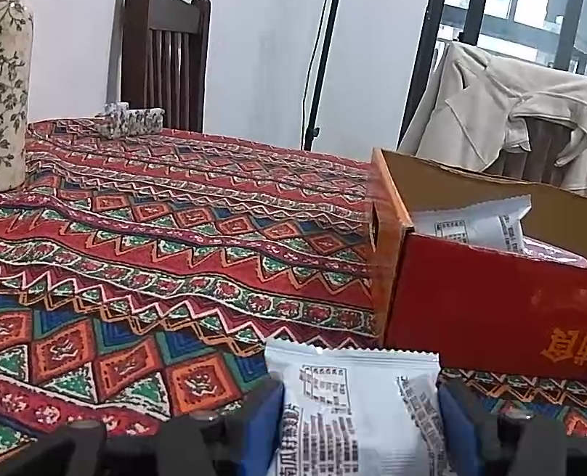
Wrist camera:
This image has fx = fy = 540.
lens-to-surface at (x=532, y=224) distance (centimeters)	46
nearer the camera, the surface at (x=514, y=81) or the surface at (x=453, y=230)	surface at (x=453, y=230)
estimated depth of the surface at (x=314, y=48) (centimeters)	164
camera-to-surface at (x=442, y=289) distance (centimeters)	25
